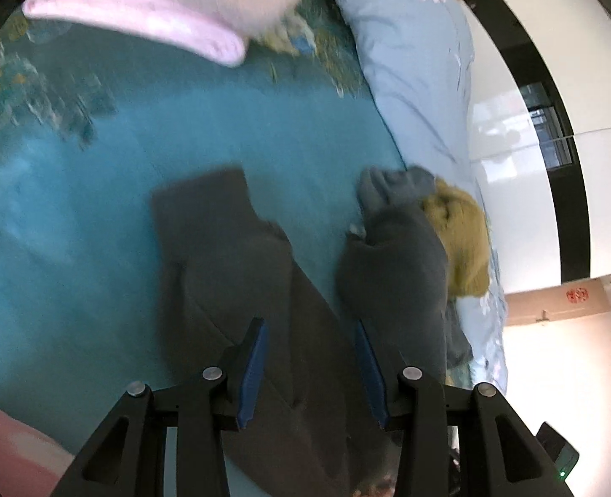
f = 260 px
How far into the scene is the surface at (x=403, y=178), counting from the camera? Tell me briefly.
Answer: 36.4 cm.
How far into the scene is the surface at (x=127, y=304), counting from the camera? Tell me briefly.
Answer: 14.2 cm.
How far into the scene is the surface at (x=414, y=258), counting from the camera? Tell me briefly.
Answer: 24.9 cm.
How far into the scene is the surface at (x=162, y=299), counting from the camera? Tell me briefly.
Answer: 15.6 cm.
How far into the scene is the surface at (x=375, y=153), counting from the camera? Tell me briefly.
Answer: 43.8 cm.
How far into the scene is the surface at (x=206, y=178), counting from the camera? Tell me briefly.
Answer: 17.2 cm.
how far away is the surface at (x=202, y=261) from the camera in this shot
Tell me briefly.
Answer: 15.8 cm, roughly.
Quick check: how far is the surface at (x=414, y=258) from the surface at (x=127, y=304)? Tell me briefly.
Answer: Roughly 25.7 cm in a straight line.
